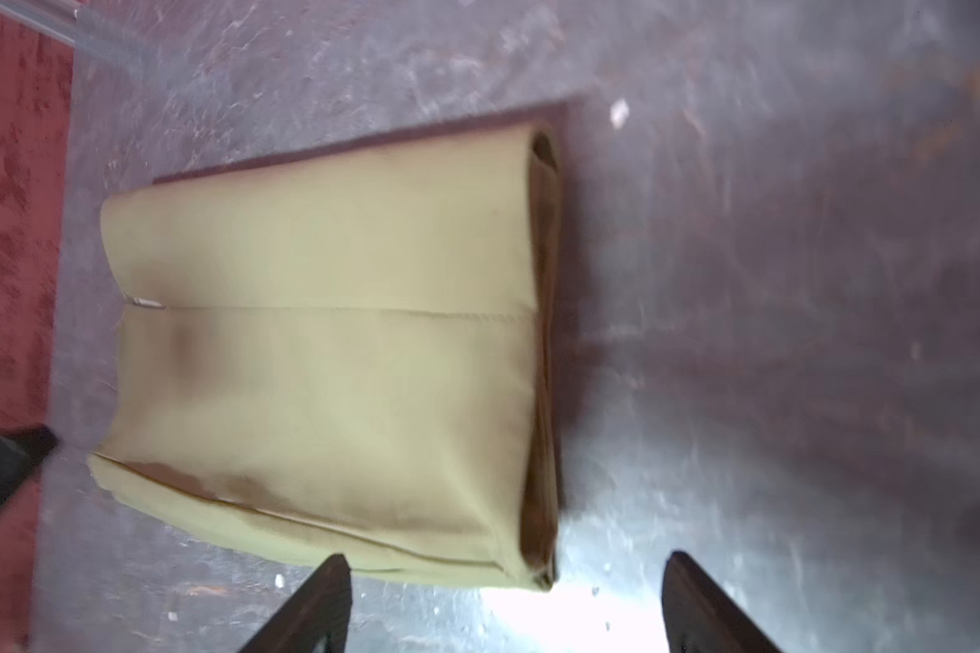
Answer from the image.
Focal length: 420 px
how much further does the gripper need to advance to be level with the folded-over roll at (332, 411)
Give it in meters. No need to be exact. about 0.09 meters
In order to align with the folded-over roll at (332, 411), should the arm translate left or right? left
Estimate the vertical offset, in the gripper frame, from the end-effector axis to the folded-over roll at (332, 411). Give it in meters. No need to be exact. down 0.02 meters
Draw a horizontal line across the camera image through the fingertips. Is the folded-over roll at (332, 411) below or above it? above
